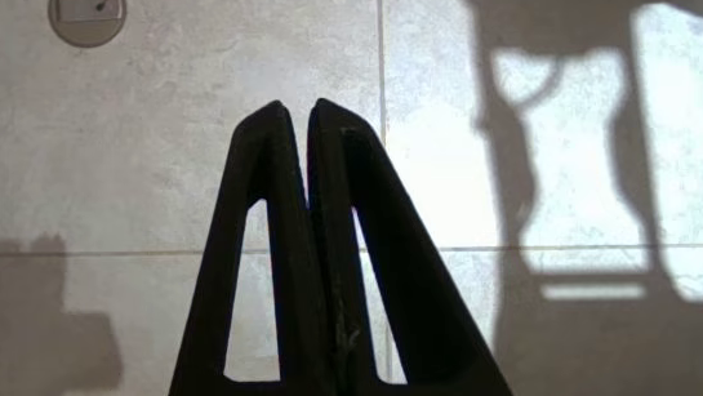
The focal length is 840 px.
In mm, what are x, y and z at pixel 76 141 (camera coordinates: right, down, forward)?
(-208, -42, 598)

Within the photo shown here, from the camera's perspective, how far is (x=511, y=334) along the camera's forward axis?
0.647m

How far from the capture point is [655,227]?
0.668m

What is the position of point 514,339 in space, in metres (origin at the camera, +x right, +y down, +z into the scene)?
(0.114, 0.104, 0.647)

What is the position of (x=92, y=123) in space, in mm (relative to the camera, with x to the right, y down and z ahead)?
(-197, -56, 600)

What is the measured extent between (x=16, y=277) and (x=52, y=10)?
7.97 inches

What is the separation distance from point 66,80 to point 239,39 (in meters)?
0.134

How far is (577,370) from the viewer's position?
2.141 ft

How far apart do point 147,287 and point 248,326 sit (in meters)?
0.083

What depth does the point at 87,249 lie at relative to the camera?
0.596 meters

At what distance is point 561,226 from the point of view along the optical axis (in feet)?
2.153

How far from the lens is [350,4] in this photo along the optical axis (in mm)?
639

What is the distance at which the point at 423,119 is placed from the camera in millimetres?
643

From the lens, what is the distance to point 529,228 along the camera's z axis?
65.2cm

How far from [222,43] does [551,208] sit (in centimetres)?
27.7

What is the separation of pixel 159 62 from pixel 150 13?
0.126 feet

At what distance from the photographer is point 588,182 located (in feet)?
2.170

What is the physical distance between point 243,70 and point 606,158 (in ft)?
0.928
